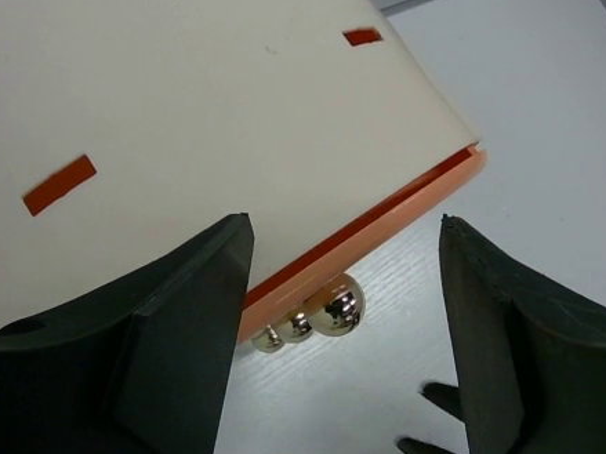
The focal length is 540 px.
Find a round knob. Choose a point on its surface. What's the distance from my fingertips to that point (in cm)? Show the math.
Where the fingertips would meet: at (339, 229), depth ~ 14.9 cm
Round knob: at (336, 309), depth ~ 20.8 cm
Ahead = object depth - fingertip depth = 20.8 - 14.9 = 5.9 cm
Right of the fingertips ~ -0.4 cm
Down from the fingertips ~ 3.8 cm
Total distance = sqrt(ahead**2 + right**2 + down**2) = sqrt(5.9**2 + (-0.4)**2 + 3.8**2) = 7.0 cm
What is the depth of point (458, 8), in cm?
54.8
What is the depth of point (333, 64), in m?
0.185
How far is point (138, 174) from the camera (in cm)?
15.4
